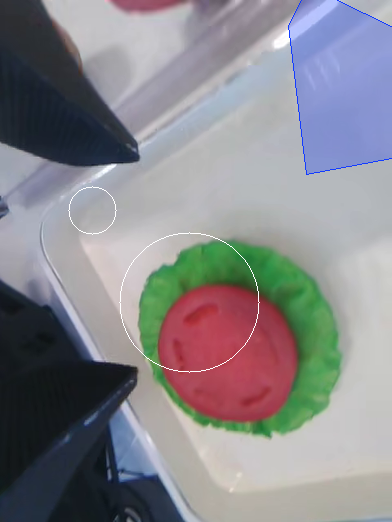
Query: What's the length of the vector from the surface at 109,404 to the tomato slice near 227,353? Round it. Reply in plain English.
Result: The distance separating the surface at 109,404 and the tomato slice near 227,353 is roughly 0.12 metres.
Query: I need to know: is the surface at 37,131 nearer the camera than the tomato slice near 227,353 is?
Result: Yes.
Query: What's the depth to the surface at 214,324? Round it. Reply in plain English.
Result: The surface at 214,324 is at a depth of 0.21 metres.
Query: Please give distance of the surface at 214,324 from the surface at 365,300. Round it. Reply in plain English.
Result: The actual distance between the surface at 214,324 and the surface at 365,300 is close to 0.08 metres.
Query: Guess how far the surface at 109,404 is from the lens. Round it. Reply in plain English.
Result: From where the picture was taken, the surface at 109,404 is about 0.10 metres away.
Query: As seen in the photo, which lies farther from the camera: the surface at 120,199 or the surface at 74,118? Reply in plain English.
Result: Measured from the camera, the farther of the surface at 120,199 and the surface at 74,118 is the surface at 120,199.
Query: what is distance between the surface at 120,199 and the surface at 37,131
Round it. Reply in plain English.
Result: Measured in 3D, the distance from the surface at 120,199 to the surface at 37,131 is 0.16 metres.
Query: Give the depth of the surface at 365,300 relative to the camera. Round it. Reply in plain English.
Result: The distance between the lens and the surface at 365,300 is 0.22 metres.
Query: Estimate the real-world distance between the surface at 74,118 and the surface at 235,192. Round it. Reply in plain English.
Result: Between the surface at 74,118 and the surface at 235,192, the distance is 0.15 metres.
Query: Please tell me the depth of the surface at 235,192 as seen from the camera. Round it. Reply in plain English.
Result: The distance from the camera to the surface at 235,192 is 0.23 metres.
